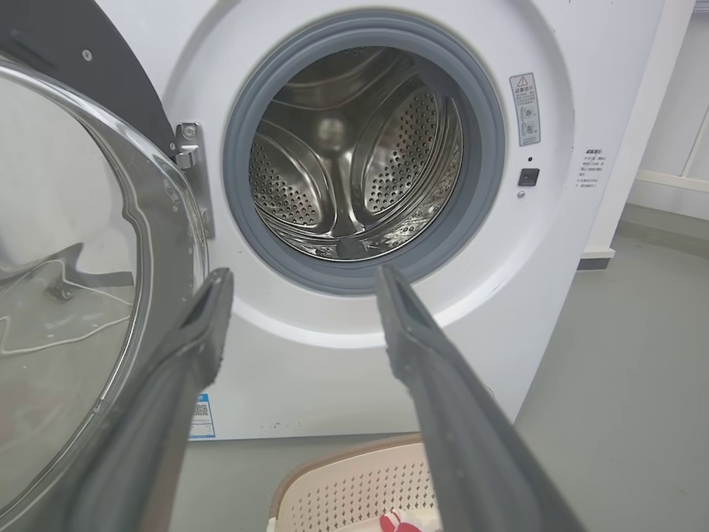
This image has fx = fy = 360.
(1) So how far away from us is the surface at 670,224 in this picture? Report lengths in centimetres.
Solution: I'd estimate 154.4 centimetres.
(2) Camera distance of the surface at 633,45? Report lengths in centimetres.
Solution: I'd estimate 40.4 centimetres.
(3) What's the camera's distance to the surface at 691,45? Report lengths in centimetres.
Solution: 128.6 centimetres or so.
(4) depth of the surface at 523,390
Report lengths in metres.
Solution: That's 0.652 metres.
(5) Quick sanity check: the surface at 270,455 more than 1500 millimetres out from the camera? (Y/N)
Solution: N.
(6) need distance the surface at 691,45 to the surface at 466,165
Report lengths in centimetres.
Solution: About 144.1 centimetres apart.
